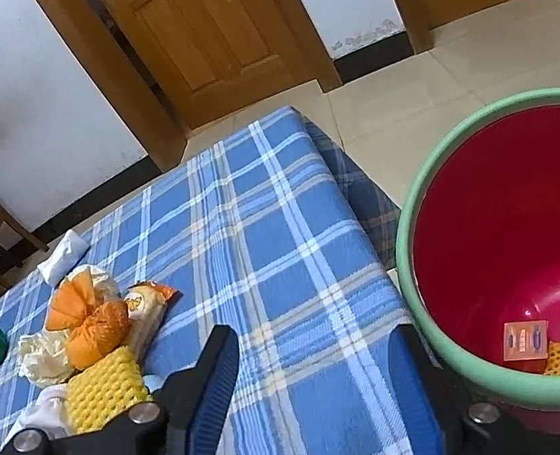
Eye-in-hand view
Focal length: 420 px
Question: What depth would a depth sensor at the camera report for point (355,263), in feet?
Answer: 0.8 feet

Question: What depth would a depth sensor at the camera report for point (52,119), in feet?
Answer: 6.0 feet

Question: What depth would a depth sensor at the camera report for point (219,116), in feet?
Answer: 7.1 feet

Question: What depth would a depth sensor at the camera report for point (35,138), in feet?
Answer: 6.1 feet

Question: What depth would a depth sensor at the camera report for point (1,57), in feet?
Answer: 5.1 feet

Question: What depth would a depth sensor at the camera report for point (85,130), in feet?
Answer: 6.2 feet

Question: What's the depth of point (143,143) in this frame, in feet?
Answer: 6.4 feet

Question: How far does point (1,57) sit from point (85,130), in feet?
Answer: 2.0 feet

